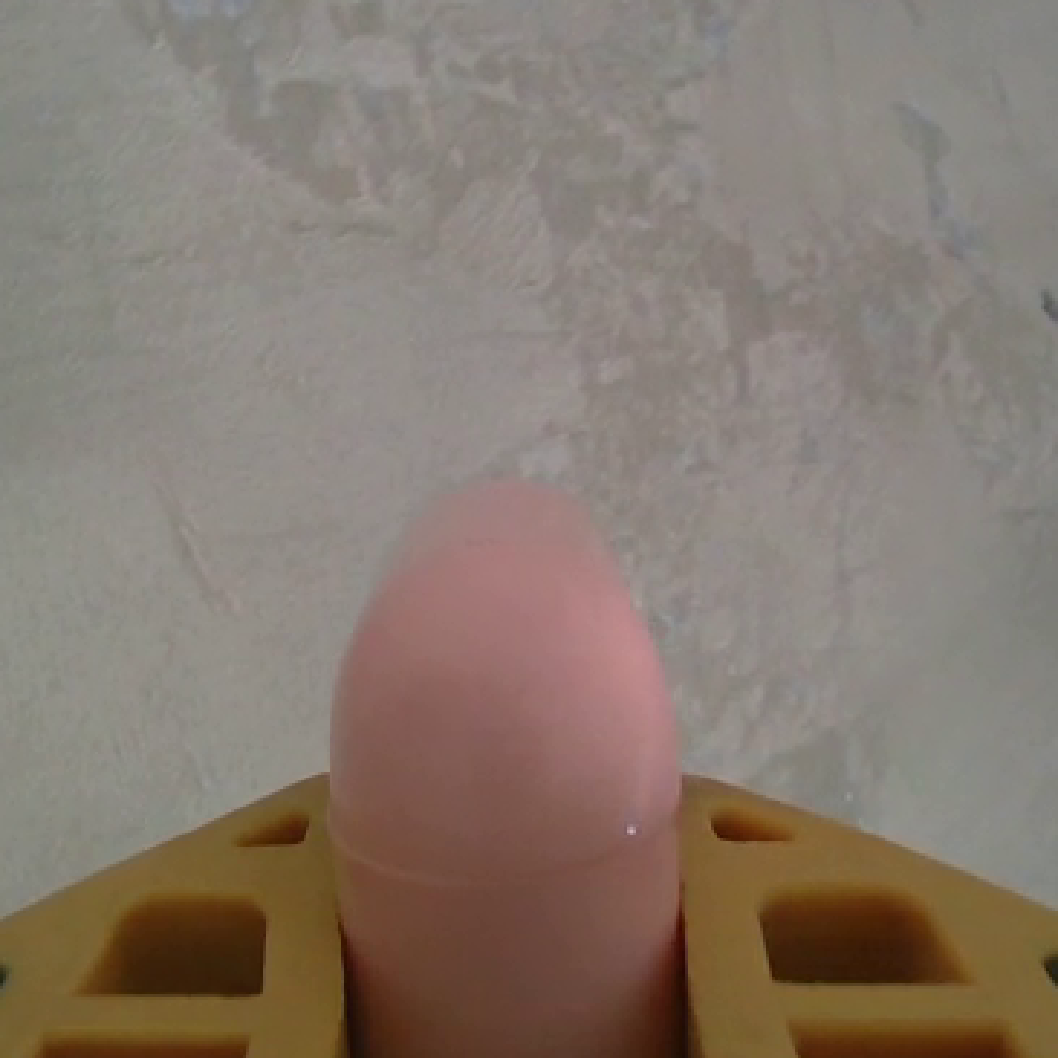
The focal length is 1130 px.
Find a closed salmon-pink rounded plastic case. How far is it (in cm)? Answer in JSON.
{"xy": [504, 744], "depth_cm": 6.1}
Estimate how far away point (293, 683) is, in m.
0.186
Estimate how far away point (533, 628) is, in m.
0.065
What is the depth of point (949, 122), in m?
0.405
